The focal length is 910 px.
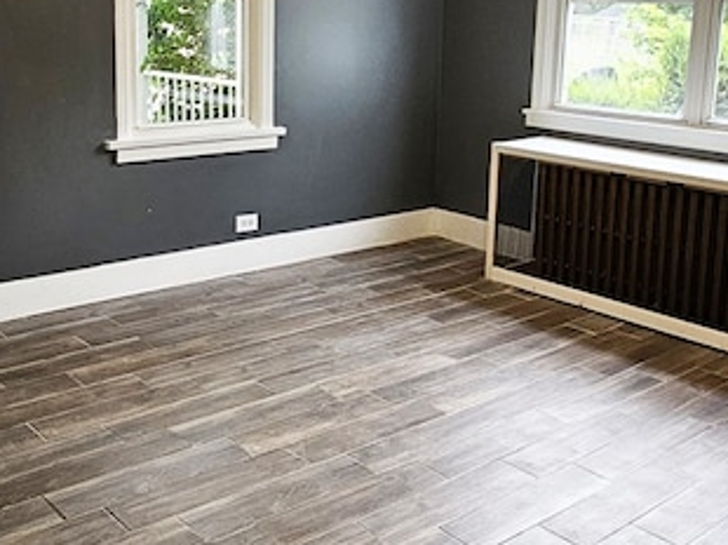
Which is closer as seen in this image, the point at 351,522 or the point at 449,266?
the point at 351,522

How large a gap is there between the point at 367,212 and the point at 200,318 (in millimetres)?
1617

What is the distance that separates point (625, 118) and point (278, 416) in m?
2.61

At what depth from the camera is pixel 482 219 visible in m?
5.63

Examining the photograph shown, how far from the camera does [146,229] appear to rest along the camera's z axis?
4.51 m

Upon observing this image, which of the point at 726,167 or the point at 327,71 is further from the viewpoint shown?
the point at 327,71

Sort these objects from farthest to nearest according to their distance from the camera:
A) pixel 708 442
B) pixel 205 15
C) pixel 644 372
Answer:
pixel 205 15 > pixel 644 372 > pixel 708 442

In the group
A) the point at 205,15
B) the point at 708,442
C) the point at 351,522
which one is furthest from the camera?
the point at 205,15

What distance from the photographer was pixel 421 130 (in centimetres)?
565

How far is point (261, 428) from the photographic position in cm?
317

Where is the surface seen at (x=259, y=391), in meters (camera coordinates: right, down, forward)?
(-0.40, 0.44, 3.47)

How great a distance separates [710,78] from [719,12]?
0.31 m

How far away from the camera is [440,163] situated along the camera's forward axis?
579 cm

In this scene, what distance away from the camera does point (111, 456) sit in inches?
116

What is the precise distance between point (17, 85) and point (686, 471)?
3.04m

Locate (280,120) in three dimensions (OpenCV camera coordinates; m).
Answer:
(-0.46, -0.83, 4.93)

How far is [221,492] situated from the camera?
9.08ft

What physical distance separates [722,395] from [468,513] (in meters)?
1.41

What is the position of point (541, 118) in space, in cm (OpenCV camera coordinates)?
(99, -87, 513)

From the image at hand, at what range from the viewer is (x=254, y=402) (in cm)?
337

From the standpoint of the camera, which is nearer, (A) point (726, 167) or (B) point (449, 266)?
(A) point (726, 167)

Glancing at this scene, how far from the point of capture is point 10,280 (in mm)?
4059

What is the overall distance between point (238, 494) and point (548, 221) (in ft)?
8.53
